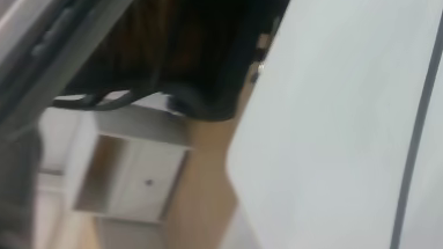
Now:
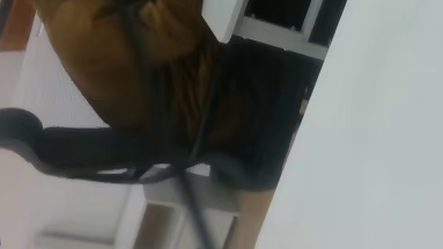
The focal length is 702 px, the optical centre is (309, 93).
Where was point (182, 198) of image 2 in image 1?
[134, 130]
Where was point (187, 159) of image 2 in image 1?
[146, 86]
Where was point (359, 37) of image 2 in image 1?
out of view
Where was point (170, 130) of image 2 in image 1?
[130, 57]
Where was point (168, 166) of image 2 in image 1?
[126, 92]
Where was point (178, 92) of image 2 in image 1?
[139, 19]
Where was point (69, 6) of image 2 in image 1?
out of view
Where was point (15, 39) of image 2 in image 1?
out of view
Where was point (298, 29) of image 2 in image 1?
out of view
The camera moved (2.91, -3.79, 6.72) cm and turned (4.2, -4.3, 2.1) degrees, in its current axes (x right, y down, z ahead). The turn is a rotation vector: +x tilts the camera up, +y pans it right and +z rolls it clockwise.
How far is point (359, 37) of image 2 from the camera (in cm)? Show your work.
Same point in image 1: out of view, so can't triangulate
Estimated depth ≈ 62.2 cm
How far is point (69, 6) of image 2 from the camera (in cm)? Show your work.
Same point in image 1: out of view, so can't triangulate
Estimated depth ≈ 174.9 cm
